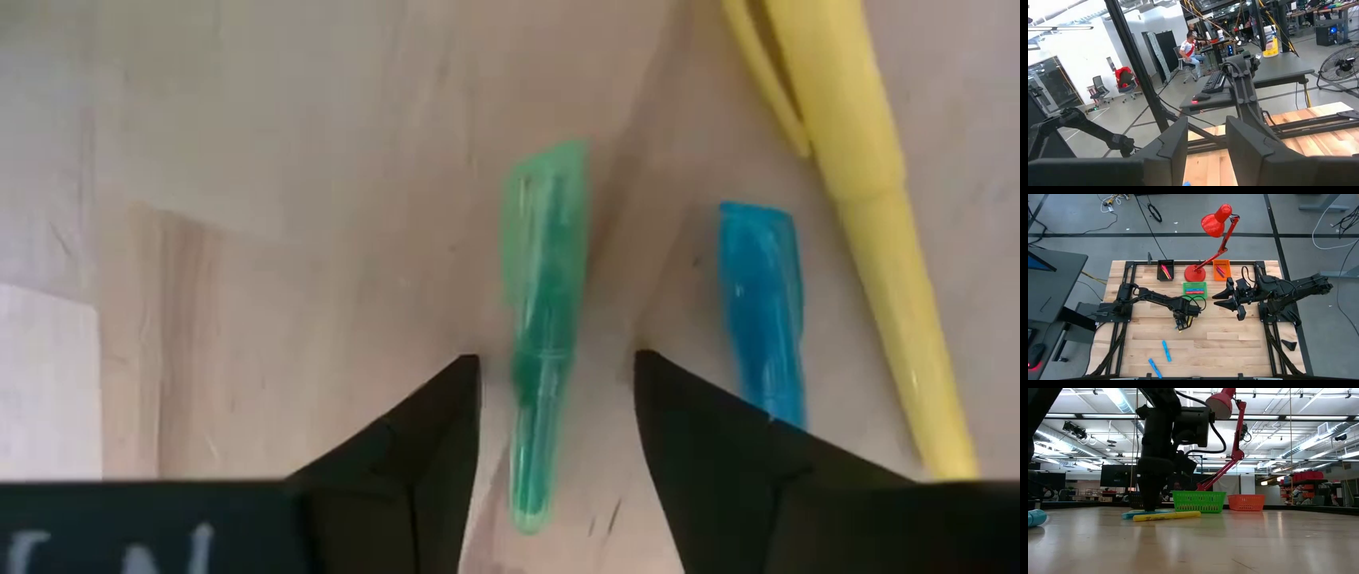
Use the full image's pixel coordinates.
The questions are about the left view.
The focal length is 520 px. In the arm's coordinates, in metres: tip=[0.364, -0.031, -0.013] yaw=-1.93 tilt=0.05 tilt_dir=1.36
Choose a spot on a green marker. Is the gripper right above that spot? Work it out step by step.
Green marker: pixel (539, 326)
Where the gripper would land: (561, 381)
Error right in the image ~ -0.005 m
Error up in the image ~ 0.014 m
Image right, in the arm's axes = (cos(yaw), sin(yaw)) = (cos(-1.93), sin(-1.93)) = (-0.352, -0.936)
Image up, in the arm's axes = (-sin(yaw), cos(yaw)) = (0.936, -0.352)
Move = error right * image right + error up * image up = -0.005 * (-0.352, -0.936) + 0.014 * (0.936, -0.352) = (0.015, 0.000) m
New position = tip + move = (0.364, -0.031) + (0.015, 0.000) = (0.379, -0.031) m
Distance to move = sqrt(0.015**2 + 0.000**2) = 0.015 m
Lined up (within 0.02 m)? 0.015 < 0.02, so yes
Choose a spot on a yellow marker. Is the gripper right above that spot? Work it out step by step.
Yellow marker: pixel (868, 208)
Where the gripper would land: (561, 381)
Error right in the image ~ 0.049 m
Error up in the image ~ 0.039 m
Image right, in the arm's axes = (cos(yaw), sin(yaw)) = (cos(-1.93), sin(-1.93)) = (-0.352, -0.936)
Image up, in the arm's axes = (-sin(yaw), cos(yaw)) = (0.936, -0.352)
Move = error right * image right + error up * image up = 0.049 * (-0.352, -0.936) + 0.039 * (0.936, -0.352) = (0.019, -0.060) m
New position = tip + move = (0.364, -0.031) + (0.019, -0.060) = (0.383, -0.091) m
Distance to move = sqrt(0.019**2 + (-0.060)**2) = 0.063 m
Lined up (within 0.02 m)? 0.063 >= 0.02, so no
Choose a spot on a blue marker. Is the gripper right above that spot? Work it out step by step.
Blue marker: pixel (759, 326)
Where the gripper would land: (561, 381)
Error right in the image ~ 0.037 m
Error up in the image ~ 0.016 m
Image right, in the arm's axes = (cos(yaw), sin(yaw)) = (cos(-1.93), sin(-1.93)) = (-0.352, -0.936)
Image up, in the arm's axes = (-sin(yaw), cos(yaw)) = (0.936, -0.352)
Move = error right * image right + error up * image up = 0.037 * (-0.352, -0.936) + 0.016 * (0.936, -0.352) = (0.002, -0.040) m
New position = tip + move = (0.364, -0.031) + (0.002, -0.040) = (0.366, -0.071) m
Distance to move = sqrt(0.002**2 + (-0.040)**2) = 0.040 m
Lined up (within 0.02 m)? 0.040 >= 0.02, so no
